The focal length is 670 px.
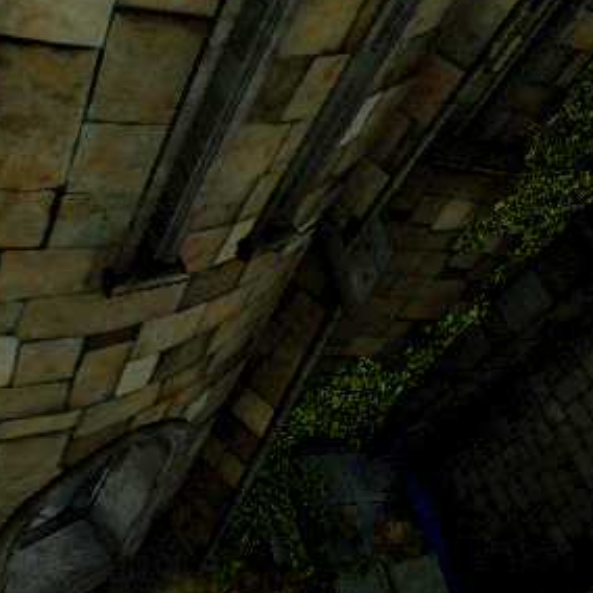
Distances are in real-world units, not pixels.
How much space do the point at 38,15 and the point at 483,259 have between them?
787cm

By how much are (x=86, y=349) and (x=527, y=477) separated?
25.0 feet

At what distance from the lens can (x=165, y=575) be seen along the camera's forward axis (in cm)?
947

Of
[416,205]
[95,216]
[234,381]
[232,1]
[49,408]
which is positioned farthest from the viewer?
[416,205]

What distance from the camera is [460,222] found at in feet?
28.2

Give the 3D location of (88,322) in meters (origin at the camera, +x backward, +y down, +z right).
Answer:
(-4.20, 0.14, -1.31)

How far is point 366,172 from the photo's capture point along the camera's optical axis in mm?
5294

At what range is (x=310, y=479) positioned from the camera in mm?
11016

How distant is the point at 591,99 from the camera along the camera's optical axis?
752cm

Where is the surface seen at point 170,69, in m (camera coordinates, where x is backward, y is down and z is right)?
(-2.79, -1.00, -0.56)

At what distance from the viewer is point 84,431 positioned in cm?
529

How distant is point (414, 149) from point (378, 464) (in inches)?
306

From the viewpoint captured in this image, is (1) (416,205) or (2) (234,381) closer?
(2) (234,381)

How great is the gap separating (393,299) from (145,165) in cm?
656

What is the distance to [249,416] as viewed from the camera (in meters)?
7.59

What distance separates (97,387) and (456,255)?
18.5ft

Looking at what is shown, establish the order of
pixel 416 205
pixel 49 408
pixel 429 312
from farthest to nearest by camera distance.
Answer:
pixel 429 312 → pixel 416 205 → pixel 49 408

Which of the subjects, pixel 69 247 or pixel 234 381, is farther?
pixel 234 381

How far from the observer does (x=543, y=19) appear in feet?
20.7

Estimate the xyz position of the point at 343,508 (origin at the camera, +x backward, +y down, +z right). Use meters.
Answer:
(-10.98, 3.07, 0.65)

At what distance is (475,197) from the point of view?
830 centimetres

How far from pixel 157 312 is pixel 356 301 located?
6.50 ft

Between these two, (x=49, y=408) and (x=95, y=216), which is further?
(x=49, y=408)
